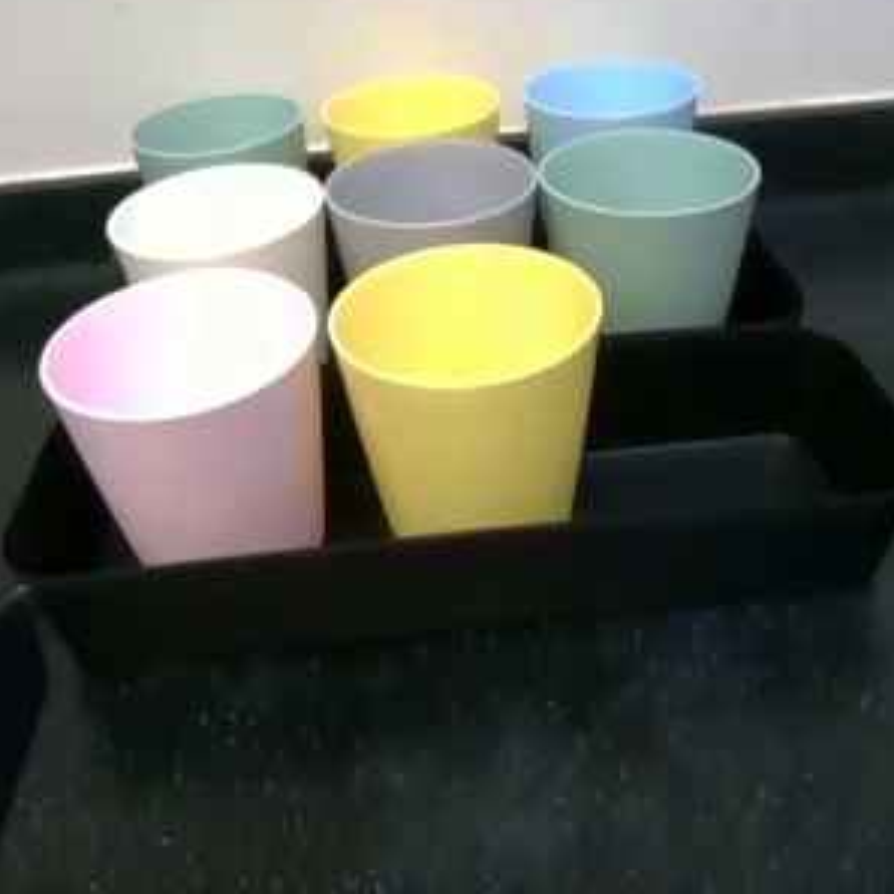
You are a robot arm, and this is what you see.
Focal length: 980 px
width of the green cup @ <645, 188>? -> 6.7cm
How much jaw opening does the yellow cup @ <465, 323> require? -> 6.2cm
